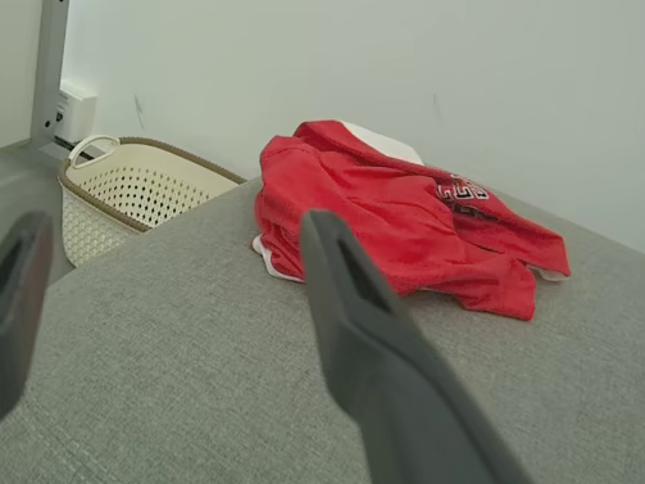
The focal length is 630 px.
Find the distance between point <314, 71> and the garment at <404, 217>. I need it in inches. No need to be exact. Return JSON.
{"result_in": 18}

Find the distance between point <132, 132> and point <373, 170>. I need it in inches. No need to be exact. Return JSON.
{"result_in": 24}

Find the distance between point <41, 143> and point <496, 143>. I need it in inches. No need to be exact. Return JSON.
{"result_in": 27}

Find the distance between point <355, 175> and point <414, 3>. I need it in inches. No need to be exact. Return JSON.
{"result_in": 15}

